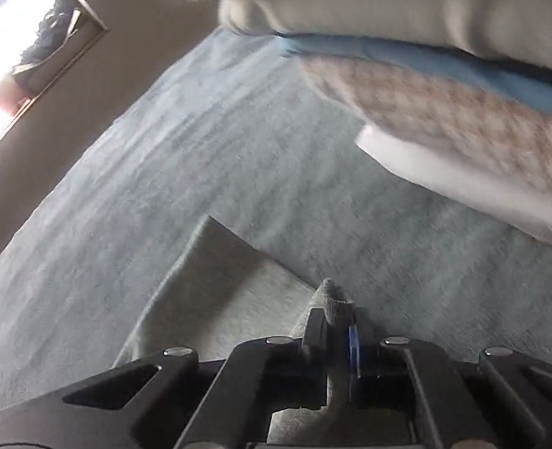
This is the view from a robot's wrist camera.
What's the depth of the point at (342, 263) in this frame?
28 cm
Which is further off, the point at (6, 22) or the point at (143, 221)?
The point at (6, 22)
Which of these is closer to the viewer: the point at (59, 369) or the point at (463, 77)?
The point at (463, 77)
Please report the distance between the lens and the point at (31, 275).
64 cm
how far away is the point at (65, 248) from the camera in this shot
61 cm
How far off is the point at (59, 369) from the point at (143, 221)?
18 cm
